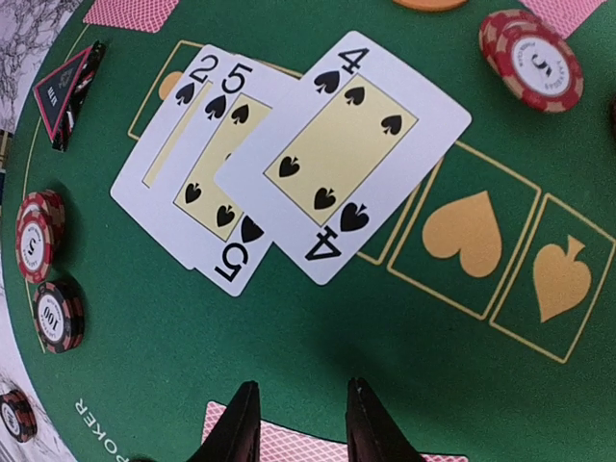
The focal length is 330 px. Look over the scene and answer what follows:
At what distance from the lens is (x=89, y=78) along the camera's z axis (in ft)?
0.511

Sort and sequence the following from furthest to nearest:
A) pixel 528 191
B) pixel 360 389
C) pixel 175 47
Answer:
pixel 175 47 → pixel 528 191 → pixel 360 389

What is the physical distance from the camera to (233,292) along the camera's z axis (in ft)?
0.421

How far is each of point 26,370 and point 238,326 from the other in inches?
7.02

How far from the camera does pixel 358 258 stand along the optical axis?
0.390ft

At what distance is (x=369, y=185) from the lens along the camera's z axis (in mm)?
119

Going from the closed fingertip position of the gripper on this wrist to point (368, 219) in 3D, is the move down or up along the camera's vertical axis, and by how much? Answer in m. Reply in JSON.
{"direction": "up", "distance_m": 0.055}

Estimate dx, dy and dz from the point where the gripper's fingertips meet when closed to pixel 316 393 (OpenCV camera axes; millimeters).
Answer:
(5, 12, 25)

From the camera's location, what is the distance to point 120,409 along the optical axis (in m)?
0.139

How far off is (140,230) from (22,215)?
0.090 m

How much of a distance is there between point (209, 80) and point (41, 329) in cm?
16.4

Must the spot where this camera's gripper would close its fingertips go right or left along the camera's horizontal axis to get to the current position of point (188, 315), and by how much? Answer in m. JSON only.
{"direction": "left", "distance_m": 0.049}

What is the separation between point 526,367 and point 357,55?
0.468 ft

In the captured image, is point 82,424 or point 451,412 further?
point 82,424

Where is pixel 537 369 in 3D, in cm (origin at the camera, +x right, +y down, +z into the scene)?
(9.4, 5.5, 10.0)

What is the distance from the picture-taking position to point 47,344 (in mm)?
141

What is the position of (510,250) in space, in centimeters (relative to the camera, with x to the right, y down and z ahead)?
(7.8, 0.8, 10.6)

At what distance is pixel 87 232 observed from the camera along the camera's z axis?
14.9cm

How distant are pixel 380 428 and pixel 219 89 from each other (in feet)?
0.457

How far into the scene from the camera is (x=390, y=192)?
0.386 feet

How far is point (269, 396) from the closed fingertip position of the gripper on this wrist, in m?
0.036

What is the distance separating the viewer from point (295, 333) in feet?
0.401

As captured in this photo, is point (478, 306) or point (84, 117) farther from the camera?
point (84, 117)

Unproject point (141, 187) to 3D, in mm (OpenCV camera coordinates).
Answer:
(-73, -19, 142)

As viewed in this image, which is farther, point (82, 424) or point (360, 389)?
point (82, 424)

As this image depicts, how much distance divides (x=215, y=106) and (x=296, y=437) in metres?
0.145

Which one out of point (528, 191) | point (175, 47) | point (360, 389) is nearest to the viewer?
point (360, 389)
